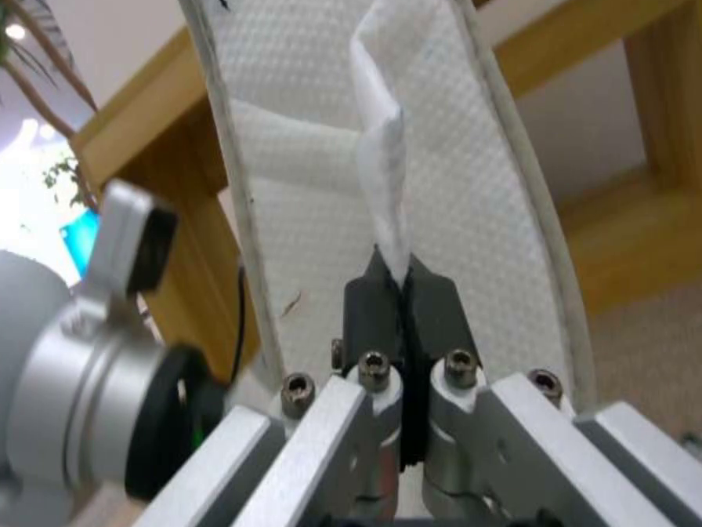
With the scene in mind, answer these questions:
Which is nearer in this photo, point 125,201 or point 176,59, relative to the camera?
point 125,201

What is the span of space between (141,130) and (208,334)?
17.22 inches

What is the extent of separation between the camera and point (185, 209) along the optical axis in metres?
1.083

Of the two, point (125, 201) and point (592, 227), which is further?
point (592, 227)

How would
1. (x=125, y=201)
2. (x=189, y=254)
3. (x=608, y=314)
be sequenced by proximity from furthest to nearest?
(x=189, y=254) → (x=608, y=314) → (x=125, y=201)

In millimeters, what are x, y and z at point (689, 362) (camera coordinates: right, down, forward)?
(532, 117, 578)

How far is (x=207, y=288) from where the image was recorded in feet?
3.591

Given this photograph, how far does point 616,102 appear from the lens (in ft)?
3.495

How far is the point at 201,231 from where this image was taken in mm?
1124

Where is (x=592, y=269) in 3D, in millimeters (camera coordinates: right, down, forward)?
(497, 9, 765)

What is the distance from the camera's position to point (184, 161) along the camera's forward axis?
3.612 ft

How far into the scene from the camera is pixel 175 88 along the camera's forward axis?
2.604ft

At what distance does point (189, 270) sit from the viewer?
1062mm

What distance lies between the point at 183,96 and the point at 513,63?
662 millimetres

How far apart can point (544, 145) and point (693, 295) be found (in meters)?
0.566

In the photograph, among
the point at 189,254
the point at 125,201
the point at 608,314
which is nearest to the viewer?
the point at 125,201

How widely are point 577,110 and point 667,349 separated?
0.670 metres

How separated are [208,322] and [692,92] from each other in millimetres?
1180

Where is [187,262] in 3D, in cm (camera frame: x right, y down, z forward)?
(-45.1, -0.4, 106.4)

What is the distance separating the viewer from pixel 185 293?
1.036m

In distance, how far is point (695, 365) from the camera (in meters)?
0.569

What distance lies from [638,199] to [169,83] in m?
1.041
